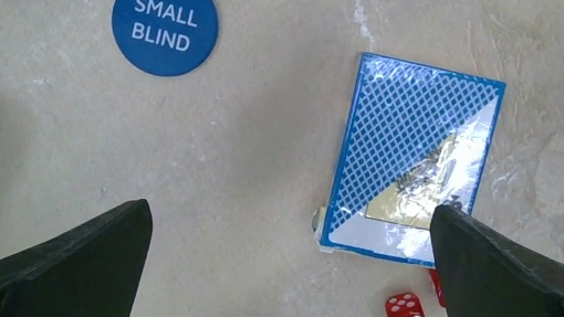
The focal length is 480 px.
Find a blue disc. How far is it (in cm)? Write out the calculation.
Location: (165, 21)
Edge pixels: (112, 22), (217, 22)
Span in the image = 217 - 112 = 105 px
Physical span ≈ 4.9 cm
Depth = focal length · physical span / span in the image = 480 · 4.9 / 105 = 22.4 cm
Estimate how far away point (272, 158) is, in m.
0.234
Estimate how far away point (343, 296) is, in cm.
24.6
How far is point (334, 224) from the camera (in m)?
0.217
